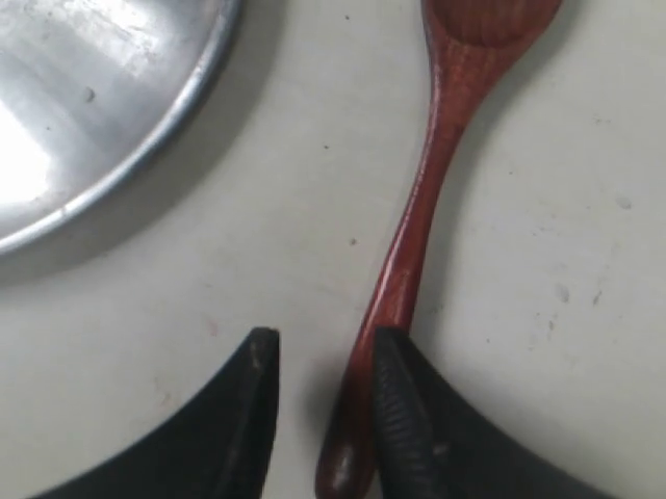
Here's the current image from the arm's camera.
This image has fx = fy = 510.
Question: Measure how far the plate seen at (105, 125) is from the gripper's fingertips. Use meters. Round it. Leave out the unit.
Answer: 0.09

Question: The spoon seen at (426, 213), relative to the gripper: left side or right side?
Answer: right

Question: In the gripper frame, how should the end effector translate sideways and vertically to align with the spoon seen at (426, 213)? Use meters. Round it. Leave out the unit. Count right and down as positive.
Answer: [0.02, -0.03]

